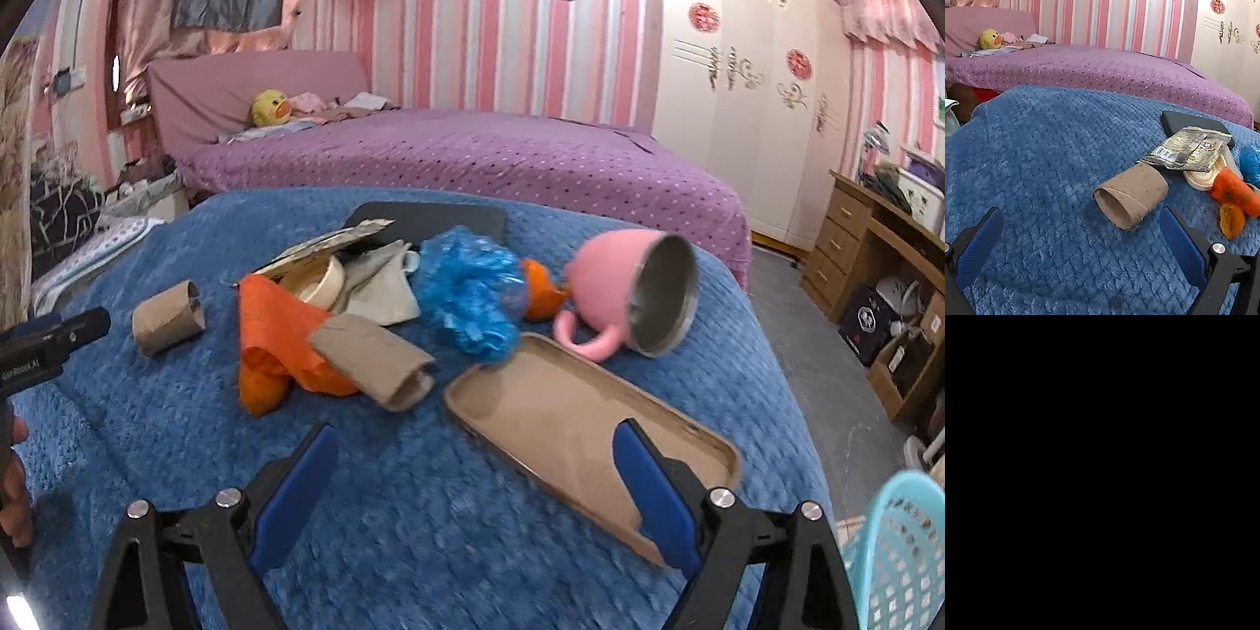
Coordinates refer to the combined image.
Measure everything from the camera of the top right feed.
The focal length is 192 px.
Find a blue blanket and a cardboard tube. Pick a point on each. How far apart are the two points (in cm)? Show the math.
Blue blanket: at (1034, 159), depth ≈ 22.6 cm
Cardboard tube: at (1131, 199), depth ≈ 15.2 cm
Offset across the image ≈ 10.2 cm
Depth offset = 22.6 − 15.2 = 7.4 cm
Total distance = √(offset across the image² + depth offset²) = √(10.2² + 7.4²) = 12.6 cm
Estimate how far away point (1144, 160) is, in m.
0.239
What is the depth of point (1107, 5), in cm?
211.0
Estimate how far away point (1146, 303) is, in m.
0.104
